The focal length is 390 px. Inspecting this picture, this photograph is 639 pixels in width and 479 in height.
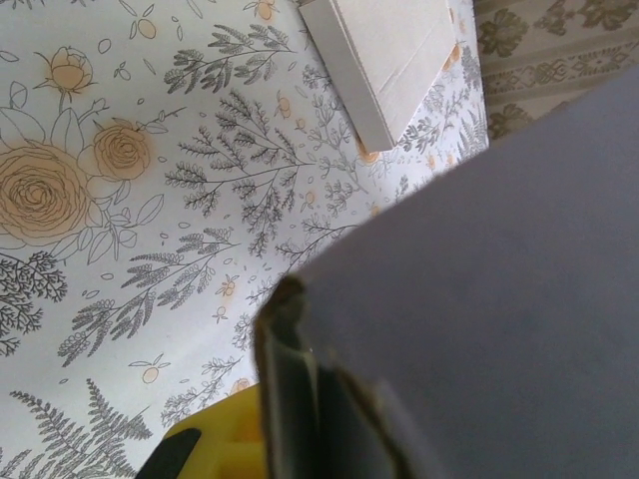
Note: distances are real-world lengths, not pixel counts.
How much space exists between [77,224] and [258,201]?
4.28 inches

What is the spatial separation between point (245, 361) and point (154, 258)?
9.4 centimetres

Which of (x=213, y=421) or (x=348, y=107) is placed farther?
(x=348, y=107)

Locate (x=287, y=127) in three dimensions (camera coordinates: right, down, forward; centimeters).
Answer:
(-2.5, -8.0, 27.6)

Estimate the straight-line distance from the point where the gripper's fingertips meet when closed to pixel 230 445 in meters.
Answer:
0.038

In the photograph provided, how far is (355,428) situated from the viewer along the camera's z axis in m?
0.063

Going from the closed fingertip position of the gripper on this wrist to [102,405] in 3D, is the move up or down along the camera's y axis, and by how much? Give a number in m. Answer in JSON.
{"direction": "down", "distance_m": 0.046}

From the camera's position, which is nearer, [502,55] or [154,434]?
[154,434]

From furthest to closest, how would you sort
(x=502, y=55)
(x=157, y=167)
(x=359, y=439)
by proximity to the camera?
(x=502, y=55) → (x=157, y=167) → (x=359, y=439)

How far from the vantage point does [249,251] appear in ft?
0.829

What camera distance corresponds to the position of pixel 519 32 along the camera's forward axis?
1.900 feet

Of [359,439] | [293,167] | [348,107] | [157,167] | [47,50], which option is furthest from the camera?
[348,107]

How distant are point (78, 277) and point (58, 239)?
2.0 cm

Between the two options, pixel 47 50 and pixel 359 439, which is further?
pixel 47 50

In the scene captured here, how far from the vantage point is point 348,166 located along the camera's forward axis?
334mm

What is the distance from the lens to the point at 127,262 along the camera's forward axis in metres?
0.193

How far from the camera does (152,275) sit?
203 millimetres

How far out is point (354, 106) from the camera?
12.46 inches

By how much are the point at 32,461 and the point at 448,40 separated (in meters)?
0.474

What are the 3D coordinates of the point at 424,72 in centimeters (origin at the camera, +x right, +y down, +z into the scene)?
(9.8, -16.1, 37.1)

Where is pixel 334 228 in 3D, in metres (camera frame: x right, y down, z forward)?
(0.010, -0.010, 0.322)

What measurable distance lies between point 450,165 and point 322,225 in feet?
0.899

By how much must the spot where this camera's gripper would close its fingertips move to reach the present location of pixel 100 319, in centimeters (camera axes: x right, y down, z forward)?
(-10.8, 0.4, 9.0)

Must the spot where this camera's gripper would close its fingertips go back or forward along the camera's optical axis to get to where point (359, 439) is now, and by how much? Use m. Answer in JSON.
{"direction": "back", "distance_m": 0.034}

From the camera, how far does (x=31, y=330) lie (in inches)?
6.41

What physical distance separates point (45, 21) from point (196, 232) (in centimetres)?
11.5

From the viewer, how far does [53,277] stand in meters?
0.168
